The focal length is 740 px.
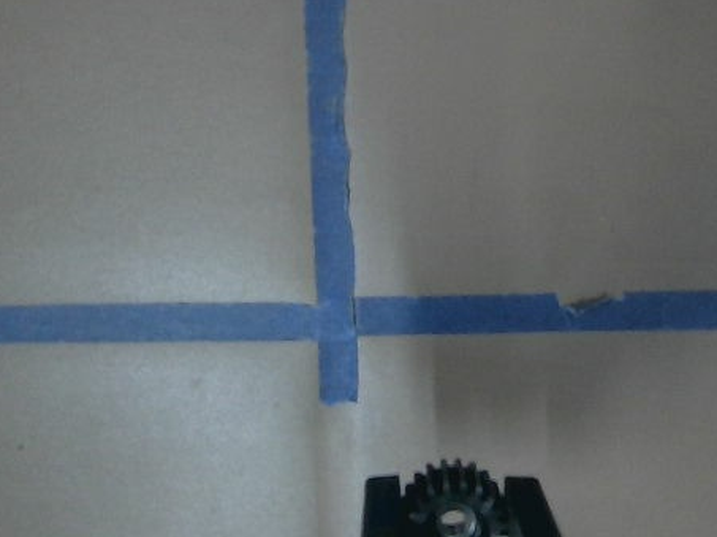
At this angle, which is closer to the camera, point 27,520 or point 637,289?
point 637,289

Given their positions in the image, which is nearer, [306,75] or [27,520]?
[306,75]

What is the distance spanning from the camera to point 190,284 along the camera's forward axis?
0.617ft

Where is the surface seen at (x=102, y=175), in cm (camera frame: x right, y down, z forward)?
(-6.3, -2.3, 18.5)

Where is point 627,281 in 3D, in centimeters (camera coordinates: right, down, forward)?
(6.6, 0.3, 17.8)

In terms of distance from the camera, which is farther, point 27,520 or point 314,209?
point 27,520

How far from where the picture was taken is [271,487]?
19.5 cm

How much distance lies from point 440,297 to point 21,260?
10.6cm

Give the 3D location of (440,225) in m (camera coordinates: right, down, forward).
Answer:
(0.020, -0.010, 0.180)

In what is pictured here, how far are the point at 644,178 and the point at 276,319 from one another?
97 millimetres

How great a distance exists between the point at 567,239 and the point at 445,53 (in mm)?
54

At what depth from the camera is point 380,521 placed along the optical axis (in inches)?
5.42

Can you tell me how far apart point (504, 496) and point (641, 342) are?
58 millimetres

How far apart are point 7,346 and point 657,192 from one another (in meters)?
0.17

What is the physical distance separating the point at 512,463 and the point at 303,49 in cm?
11.6

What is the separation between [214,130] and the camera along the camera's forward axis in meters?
0.18

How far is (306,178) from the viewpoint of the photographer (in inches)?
7.11

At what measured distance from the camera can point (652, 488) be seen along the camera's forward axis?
0.19 m

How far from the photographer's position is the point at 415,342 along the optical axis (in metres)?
0.18

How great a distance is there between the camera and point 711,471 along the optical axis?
18.4cm

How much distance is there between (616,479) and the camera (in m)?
0.19
